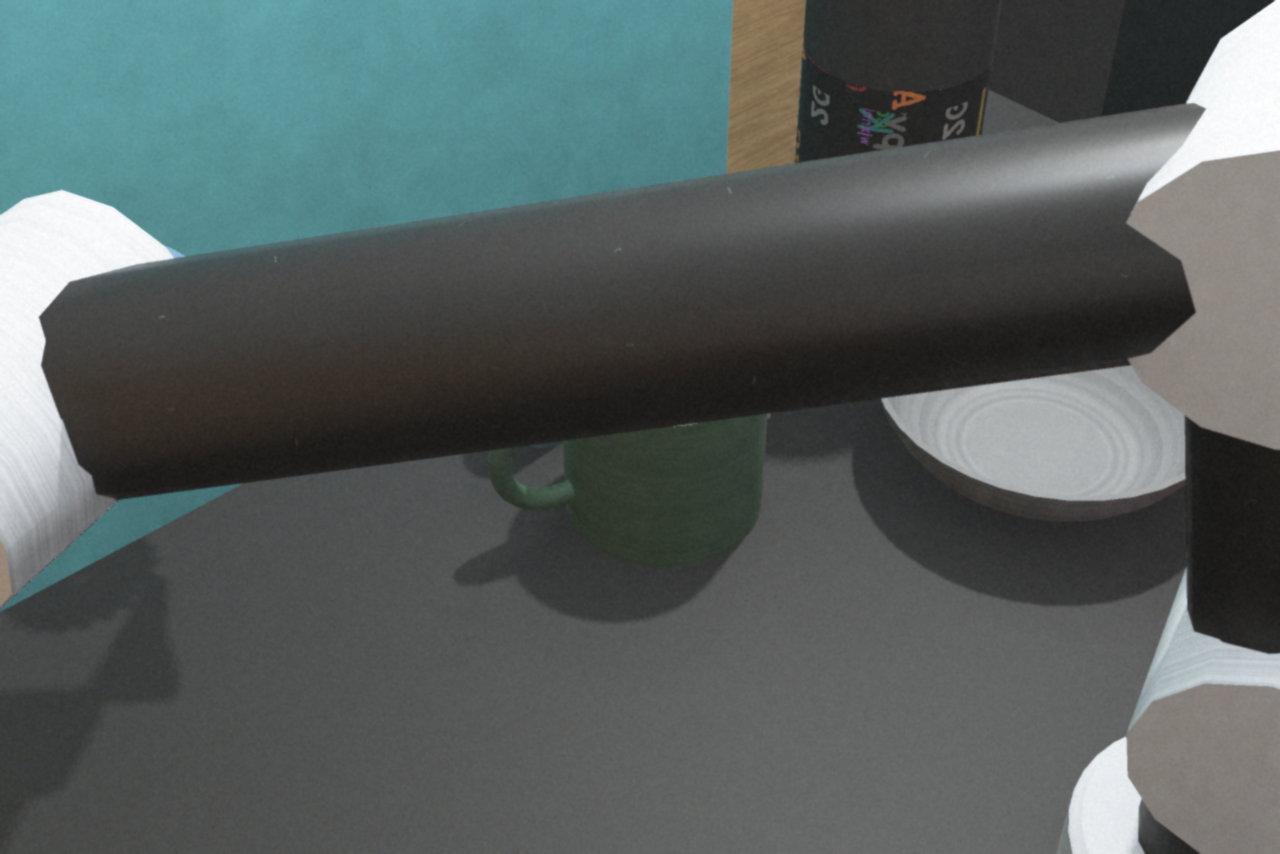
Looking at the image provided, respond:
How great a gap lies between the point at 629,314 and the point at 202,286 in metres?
0.115

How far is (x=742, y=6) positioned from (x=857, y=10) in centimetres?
132.9

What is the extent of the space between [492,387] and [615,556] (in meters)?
0.312

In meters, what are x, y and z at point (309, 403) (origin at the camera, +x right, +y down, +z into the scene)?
(-0.085, -0.006, 0.418)

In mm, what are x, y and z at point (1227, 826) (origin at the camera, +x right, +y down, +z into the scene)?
(180, 122, 494)

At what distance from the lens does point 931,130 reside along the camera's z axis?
0.732m

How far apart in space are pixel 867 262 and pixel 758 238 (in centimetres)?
2.8

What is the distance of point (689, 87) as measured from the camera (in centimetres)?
120.7

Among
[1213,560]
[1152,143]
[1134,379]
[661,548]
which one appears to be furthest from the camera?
[1134,379]

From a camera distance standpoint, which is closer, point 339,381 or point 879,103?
point 339,381

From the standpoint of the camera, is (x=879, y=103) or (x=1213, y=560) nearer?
(x=1213, y=560)

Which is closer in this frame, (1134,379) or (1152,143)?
(1152,143)

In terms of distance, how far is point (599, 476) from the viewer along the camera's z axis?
69.0 cm

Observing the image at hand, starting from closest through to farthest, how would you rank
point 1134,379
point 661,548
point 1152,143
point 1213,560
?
point 1152,143 < point 1213,560 < point 661,548 < point 1134,379

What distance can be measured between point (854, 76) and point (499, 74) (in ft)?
1.326

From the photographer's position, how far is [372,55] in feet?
3.251

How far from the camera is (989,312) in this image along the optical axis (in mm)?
396

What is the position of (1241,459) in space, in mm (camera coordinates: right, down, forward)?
(161, 9, 432)

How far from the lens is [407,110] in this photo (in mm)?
1032

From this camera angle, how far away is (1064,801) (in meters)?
0.619

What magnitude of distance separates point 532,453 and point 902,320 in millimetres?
391

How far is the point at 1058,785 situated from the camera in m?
0.624

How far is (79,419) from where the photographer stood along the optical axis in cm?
42.4
